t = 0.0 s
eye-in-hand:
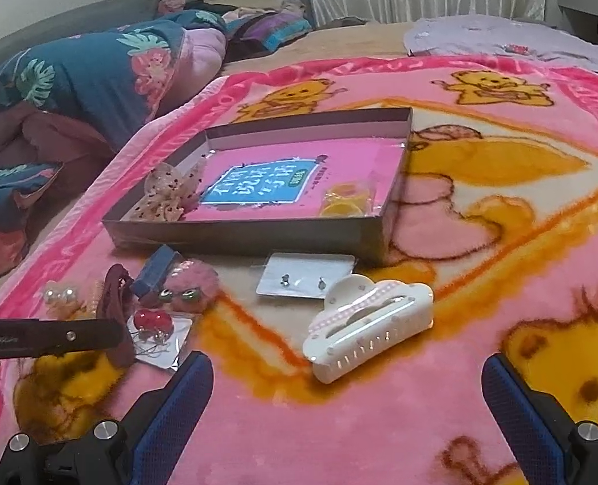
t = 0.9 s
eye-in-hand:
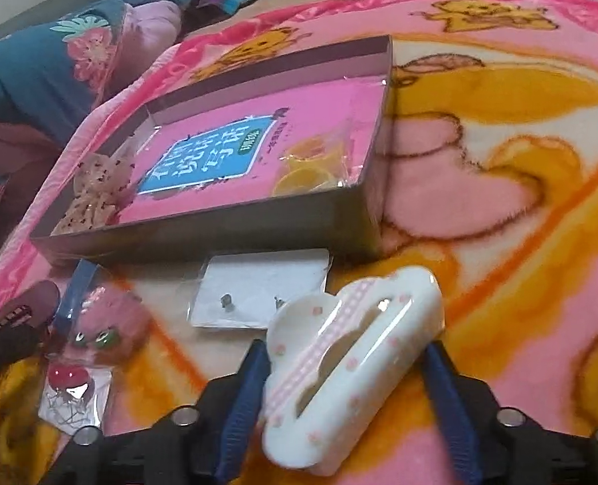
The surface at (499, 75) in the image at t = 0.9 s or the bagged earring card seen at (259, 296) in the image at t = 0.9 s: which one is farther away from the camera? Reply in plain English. Of the surface at (499, 75) in the image at t = 0.9 s and the bagged earring card seen at (259, 296) in the image at t = 0.9 s, the more remote from the camera is the surface at (499, 75) in the image at t = 0.9 s.
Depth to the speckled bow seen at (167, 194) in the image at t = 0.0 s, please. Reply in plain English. The z-distance from the camera to the speckled bow seen at (167, 194) in the image at t = 0.0 s is 376 mm.
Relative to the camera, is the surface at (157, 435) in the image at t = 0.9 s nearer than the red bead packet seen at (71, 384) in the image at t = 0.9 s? yes
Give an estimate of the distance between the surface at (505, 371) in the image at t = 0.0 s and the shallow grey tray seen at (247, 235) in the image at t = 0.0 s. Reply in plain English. The distance separating the surface at (505, 371) in the image at t = 0.0 s and the shallow grey tray seen at (247, 235) in the image at t = 0.0 s is roughly 210 mm.
